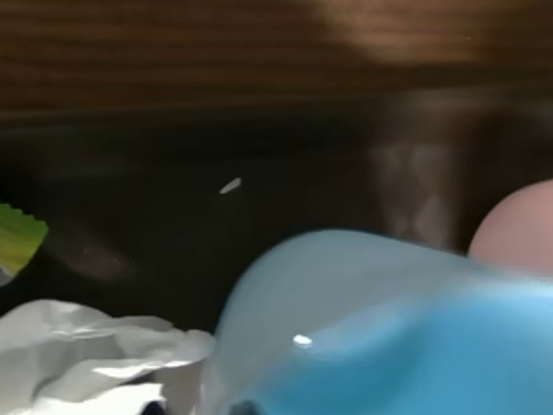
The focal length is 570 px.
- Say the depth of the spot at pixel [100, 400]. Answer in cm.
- 11.5 cm
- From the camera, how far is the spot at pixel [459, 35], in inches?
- 7.2 in
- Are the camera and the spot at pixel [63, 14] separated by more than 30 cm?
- no
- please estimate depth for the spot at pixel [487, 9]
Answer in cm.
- 18.6 cm
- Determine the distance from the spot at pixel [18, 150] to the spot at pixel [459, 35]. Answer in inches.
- 5.3 in
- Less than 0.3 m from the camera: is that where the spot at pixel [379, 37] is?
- yes
